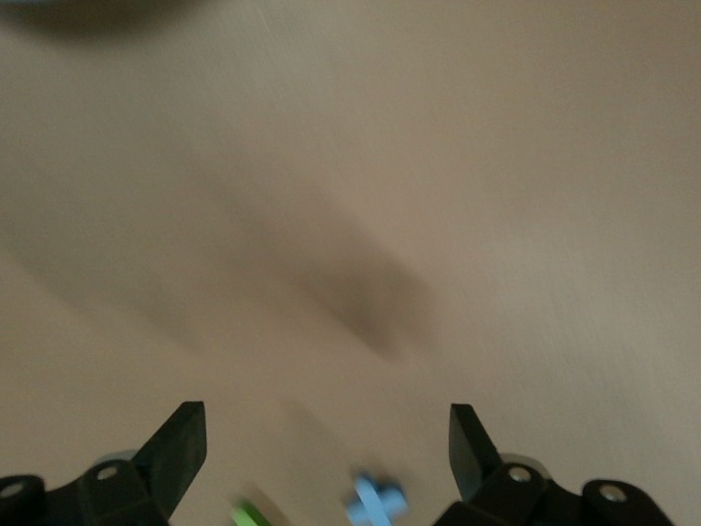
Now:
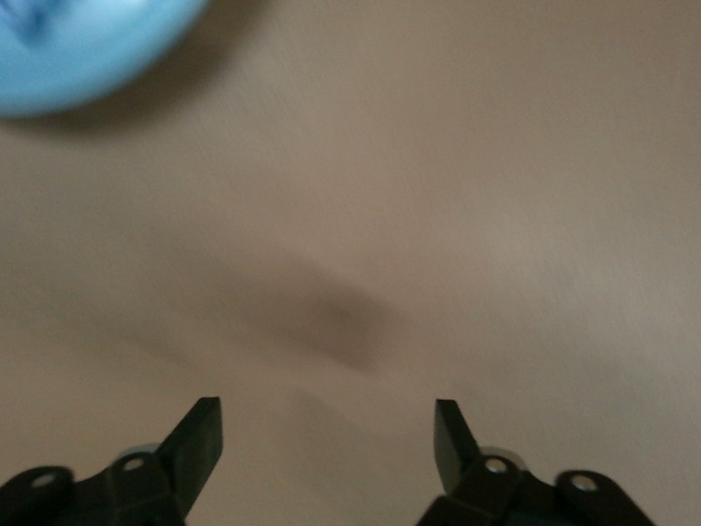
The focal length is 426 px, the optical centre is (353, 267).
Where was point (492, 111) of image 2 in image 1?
[457, 112]
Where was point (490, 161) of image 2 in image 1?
[445, 162]
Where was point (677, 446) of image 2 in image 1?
[571, 478]
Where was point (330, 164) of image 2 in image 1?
[289, 131]
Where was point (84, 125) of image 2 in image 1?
[56, 39]
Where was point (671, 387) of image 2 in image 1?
[578, 421]
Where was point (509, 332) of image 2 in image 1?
[432, 334]
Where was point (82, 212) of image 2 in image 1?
[40, 125]
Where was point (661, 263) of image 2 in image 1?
[592, 298]
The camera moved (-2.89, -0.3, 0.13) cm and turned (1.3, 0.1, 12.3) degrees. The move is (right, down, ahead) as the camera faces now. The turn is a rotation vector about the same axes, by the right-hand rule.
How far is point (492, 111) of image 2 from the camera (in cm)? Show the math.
Match in image 1: (457, 112)
Lens distortion: small
Without the rotation = (457, 112) rotated by (-1.3, -0.1, -12.3) degrees = (421, 105)
Shift in x = 421 - 492 = -71 px
Pixels from centre = 421 - 353 = 68 px
Depth = (focal length · move right - pixels from centre · move ahead) / shift = (426 · (-2.89) - 68 · 0.13) / (-71) = (-1231.14 - 8.84) / (-71) = -1239.98 / (-71) = 17.5 cm
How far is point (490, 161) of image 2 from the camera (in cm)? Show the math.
Match in image 1: (445, 162)
Lens distortion: small
Without the rotation = (445, 162) rotated by (-1.3, -0.1, -12.3) degrees = (420, 155)
Shift in x = 420 - 490 = -70 px
Pixels from centre = 420 - 353 = 67 px
Depth = (focal length · move right - pixels from centre · move ahead) / shift = (426 · (-2.89) - 67 · 0.13) / (-70) = (-1231.14 - 8.71) / (-70) = -1239.85 / (-70) = 17.7 cm
